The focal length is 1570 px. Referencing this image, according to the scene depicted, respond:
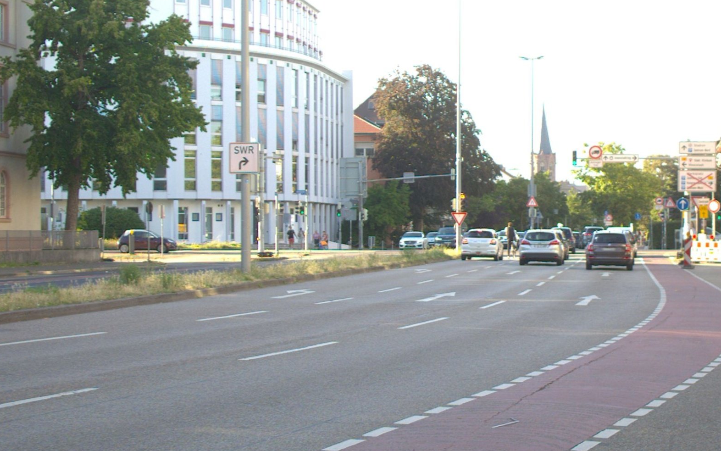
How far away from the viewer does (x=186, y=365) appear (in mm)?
16114

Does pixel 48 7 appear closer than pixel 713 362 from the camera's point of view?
No

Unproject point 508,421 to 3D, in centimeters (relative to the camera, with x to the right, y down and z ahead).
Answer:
(113, 149, 1202)

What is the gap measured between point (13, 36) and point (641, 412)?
61.4 metres

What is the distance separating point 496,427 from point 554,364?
18.2ft

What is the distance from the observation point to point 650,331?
75.4 feet

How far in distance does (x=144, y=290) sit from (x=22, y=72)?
40.5m

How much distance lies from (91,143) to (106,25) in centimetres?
504

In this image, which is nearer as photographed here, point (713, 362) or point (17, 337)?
point (713, 362)

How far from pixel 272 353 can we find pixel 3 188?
174 ft

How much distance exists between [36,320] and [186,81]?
152 ft

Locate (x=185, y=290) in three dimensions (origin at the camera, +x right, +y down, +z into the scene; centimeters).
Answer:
(-335, 124, 3011)

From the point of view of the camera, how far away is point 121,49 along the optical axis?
230 feet

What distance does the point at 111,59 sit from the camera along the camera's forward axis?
7053 centimetres

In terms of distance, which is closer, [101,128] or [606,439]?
[606,439]

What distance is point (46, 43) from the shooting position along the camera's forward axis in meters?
73.9

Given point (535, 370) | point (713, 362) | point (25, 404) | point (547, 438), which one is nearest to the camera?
point (547, 438)

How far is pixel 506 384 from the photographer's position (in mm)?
14877

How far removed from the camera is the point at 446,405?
1308cm

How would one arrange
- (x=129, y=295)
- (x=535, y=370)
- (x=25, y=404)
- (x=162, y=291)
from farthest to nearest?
1. (x=162, y=291)
2. (x=129, y=295)
3. (x=535, y=370)
4. (x=25, y=404)

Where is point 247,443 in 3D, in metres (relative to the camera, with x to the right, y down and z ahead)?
(-0.76, 1.47, 10.65)

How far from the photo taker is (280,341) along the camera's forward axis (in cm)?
1991

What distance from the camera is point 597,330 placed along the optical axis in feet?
75.3
